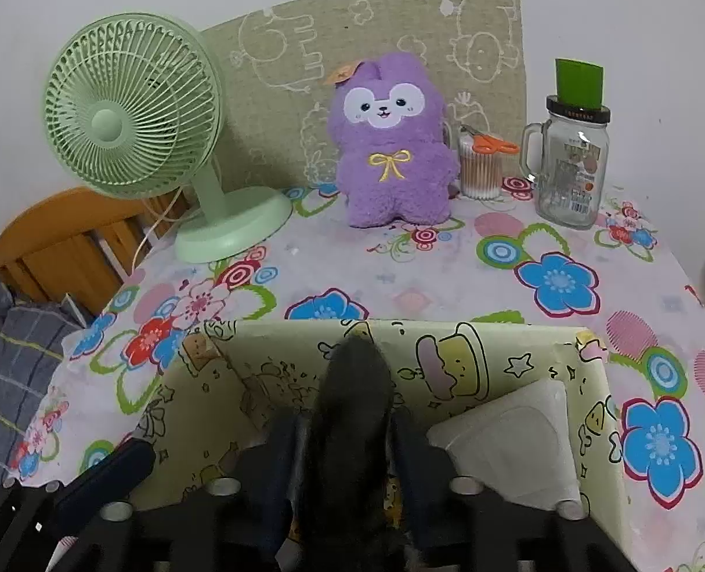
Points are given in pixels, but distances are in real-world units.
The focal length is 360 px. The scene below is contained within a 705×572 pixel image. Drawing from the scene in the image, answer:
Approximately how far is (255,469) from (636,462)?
0.746 feet

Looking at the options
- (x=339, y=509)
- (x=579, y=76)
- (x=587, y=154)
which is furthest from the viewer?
(x=587, y=154)

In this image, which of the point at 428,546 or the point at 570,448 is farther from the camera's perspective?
the point at 570,448

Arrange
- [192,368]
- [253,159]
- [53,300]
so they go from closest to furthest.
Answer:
1. [192,368]
2. [253,159]
3. [53,300]

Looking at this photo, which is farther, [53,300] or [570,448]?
[53,300]

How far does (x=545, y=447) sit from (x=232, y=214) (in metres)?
0.436

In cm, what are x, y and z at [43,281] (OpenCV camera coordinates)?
(-89.1, -4.6, 74.9)

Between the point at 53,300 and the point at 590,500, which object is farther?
the point at 53,300

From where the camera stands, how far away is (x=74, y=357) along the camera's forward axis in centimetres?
32.8

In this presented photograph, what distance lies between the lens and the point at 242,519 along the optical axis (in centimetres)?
6.2

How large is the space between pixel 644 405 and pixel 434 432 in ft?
0.564

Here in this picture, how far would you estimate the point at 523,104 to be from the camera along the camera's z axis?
0.393 metres

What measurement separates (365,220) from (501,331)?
27.4 centimetres

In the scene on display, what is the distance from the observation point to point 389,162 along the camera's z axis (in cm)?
35.8

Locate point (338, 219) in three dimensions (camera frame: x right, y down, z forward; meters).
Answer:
(-0.017, -0.080, 0.429)

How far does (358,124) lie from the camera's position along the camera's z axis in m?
0.364

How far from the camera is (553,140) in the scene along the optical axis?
30.9 centimetres

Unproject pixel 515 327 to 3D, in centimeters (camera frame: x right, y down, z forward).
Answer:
(6.7, 1.6, 13.6)

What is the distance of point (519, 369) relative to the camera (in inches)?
5.58

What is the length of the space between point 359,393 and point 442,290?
0.217m

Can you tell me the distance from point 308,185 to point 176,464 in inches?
18.22

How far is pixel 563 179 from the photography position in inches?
12.68

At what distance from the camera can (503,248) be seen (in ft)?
1.096
